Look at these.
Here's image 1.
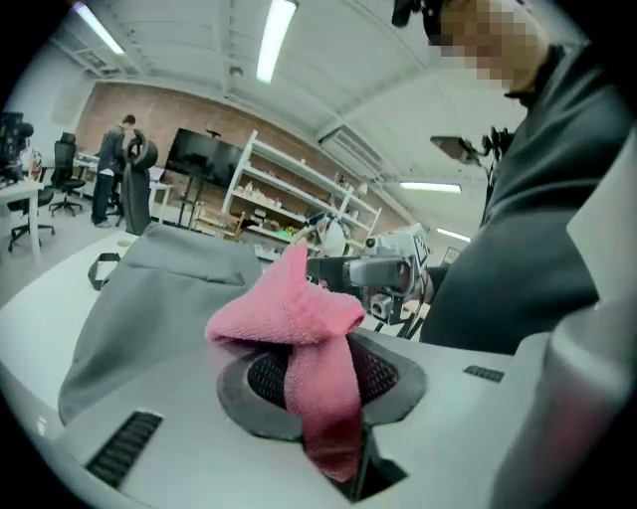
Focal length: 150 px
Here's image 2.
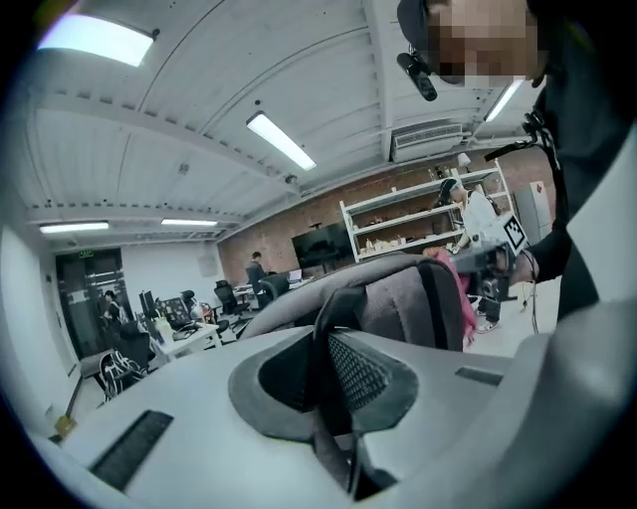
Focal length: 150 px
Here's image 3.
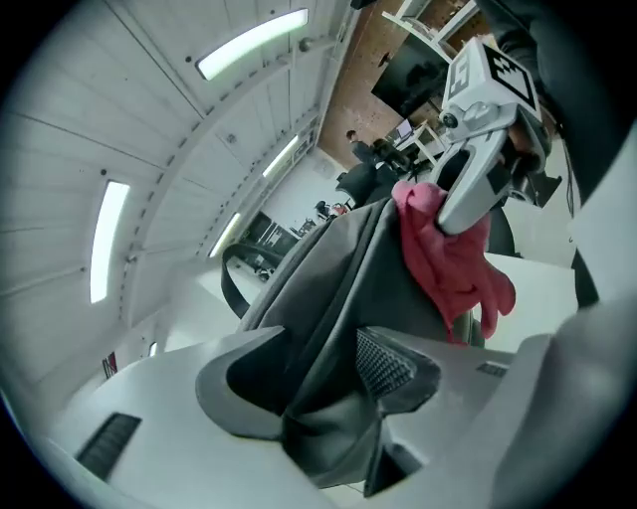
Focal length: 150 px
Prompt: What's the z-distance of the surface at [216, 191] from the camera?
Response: Around 2.48 m

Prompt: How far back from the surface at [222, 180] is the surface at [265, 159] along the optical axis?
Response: Around 0.72 m

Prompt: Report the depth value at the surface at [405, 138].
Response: Around 2.06 m

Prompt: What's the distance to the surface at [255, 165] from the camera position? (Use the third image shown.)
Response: Around 3.11 m

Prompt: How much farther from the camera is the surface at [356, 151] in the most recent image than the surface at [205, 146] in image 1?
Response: 0.68 m

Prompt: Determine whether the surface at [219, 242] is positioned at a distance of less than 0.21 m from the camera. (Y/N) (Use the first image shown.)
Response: N

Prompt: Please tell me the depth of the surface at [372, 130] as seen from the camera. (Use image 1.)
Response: Around 2.08 m

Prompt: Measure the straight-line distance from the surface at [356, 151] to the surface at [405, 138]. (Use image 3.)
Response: Around 0.93 m

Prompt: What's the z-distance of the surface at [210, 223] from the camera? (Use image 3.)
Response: Around 3.00 m

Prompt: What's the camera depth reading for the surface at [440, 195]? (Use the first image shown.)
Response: Around 2.87 m

